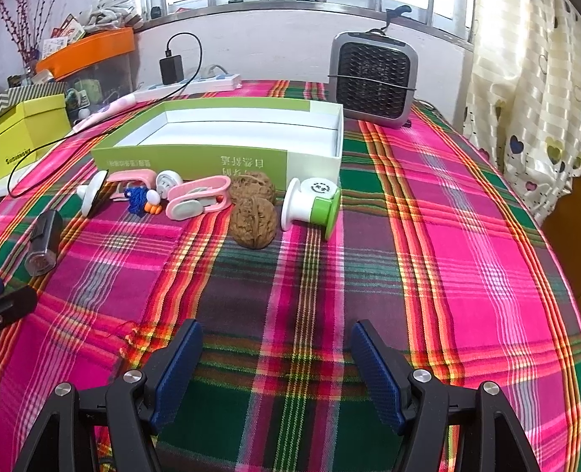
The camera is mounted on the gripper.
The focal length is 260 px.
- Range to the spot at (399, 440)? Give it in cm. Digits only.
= 8.0
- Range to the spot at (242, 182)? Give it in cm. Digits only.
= 16.3
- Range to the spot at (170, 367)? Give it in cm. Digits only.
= 7.4
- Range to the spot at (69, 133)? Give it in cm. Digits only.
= 37.1
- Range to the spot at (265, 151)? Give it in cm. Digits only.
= 18.4
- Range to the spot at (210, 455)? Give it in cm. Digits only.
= 7.4
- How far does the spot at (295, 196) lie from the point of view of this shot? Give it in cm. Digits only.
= 15.5
